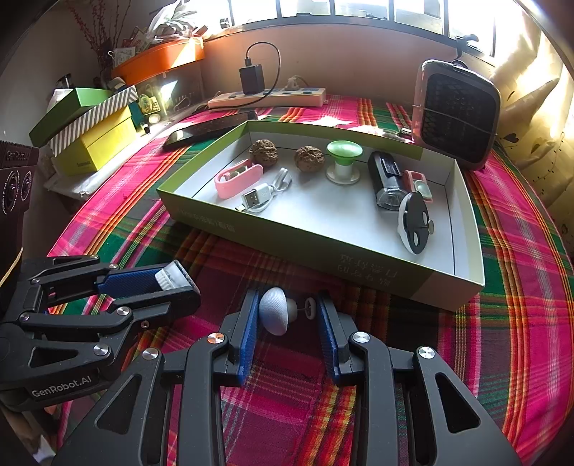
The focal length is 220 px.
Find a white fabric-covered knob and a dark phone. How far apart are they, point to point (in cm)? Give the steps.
White fabric-covered knob: at (278, 311), depth ~ 10.3 cm
Dark phone: at (214, 128), depth ~ 30.1 cm
Gap across the image ~ 23.5 cm
Depth gap = 30.1 - 10.3 = 19.8 cm
Distance = sqrt(gap across the image**2 + depth gap**2) = sqrt(23.5**2 + 19.8**2) = 30.7 cm
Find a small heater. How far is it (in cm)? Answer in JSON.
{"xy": [445, 122], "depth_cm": 18.3}
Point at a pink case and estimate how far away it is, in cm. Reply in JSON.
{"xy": [228, 188], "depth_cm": 18.6}
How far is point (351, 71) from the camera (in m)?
0.398
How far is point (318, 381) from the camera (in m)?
0.098
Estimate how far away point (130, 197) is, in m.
0.229
